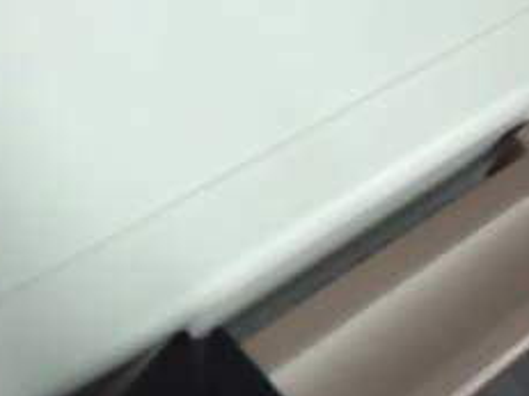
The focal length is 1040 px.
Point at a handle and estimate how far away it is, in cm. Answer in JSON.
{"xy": [461, 301], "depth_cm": 14.9}
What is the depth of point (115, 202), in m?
0.126
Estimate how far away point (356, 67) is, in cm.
14.4
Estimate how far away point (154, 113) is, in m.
0.133
